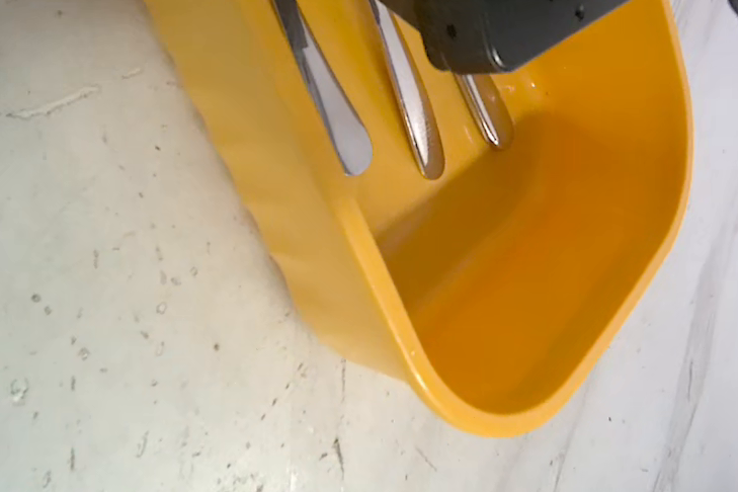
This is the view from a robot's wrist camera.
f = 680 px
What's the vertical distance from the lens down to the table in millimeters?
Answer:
182mm
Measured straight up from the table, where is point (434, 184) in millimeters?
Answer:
0mm
